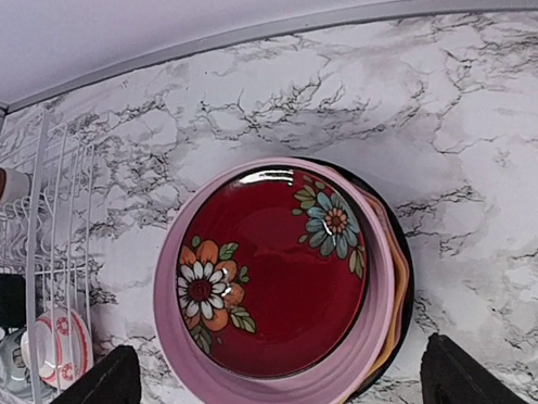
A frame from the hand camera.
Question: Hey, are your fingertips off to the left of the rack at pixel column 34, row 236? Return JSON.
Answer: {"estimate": false}

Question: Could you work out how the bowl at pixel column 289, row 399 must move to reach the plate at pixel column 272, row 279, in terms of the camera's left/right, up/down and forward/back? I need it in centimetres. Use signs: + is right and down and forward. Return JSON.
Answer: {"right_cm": -1.1, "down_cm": -7.5, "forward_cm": 4.6}

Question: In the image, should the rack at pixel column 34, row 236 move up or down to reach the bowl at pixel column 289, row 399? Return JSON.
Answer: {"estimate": "down"}

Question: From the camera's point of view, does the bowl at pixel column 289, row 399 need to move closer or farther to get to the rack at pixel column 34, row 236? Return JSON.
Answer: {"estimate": "farther"}

